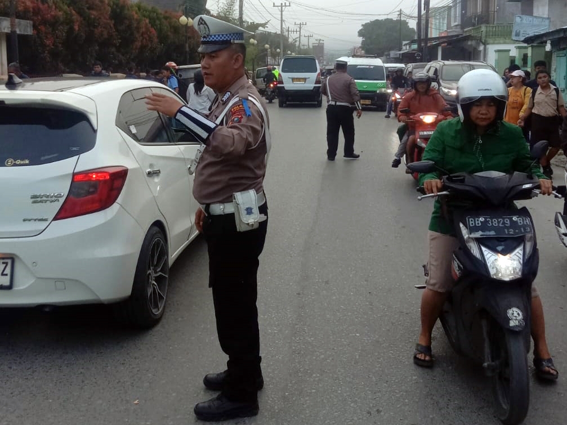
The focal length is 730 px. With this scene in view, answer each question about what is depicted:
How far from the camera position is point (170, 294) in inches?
219

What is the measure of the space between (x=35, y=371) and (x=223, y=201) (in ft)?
5.52

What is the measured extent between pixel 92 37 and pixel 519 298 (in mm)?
28049

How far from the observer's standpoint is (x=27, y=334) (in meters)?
4.74

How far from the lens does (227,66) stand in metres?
3.43

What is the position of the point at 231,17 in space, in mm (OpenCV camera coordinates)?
(-4223, -15924, 59289)

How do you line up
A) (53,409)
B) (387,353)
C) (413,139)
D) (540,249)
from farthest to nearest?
(413,139)
(540,249)
(387,353)
(53,409)

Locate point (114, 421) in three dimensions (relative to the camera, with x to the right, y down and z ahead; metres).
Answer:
(-0.84, 1.04, 3.60)

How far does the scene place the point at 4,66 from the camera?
2485 centimetres

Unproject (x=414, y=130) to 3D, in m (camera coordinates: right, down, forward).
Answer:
(1.93, -1.21, 10.72)

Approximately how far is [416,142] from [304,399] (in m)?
7.01

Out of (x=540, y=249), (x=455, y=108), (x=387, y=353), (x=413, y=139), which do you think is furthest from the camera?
(x=455, y=108)

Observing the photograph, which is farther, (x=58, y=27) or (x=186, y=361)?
(x=58, y=27)

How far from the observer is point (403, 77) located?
2696 cm

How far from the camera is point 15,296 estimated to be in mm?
4186

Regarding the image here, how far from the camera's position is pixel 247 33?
3.75 m

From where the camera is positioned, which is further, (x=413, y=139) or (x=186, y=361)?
(x=413, y=139)

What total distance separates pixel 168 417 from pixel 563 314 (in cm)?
304

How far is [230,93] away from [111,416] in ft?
5.64

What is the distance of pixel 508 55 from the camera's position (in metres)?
44.1

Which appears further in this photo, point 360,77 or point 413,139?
point 360,77

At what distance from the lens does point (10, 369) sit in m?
4.21

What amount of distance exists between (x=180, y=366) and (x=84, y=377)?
0.55 m
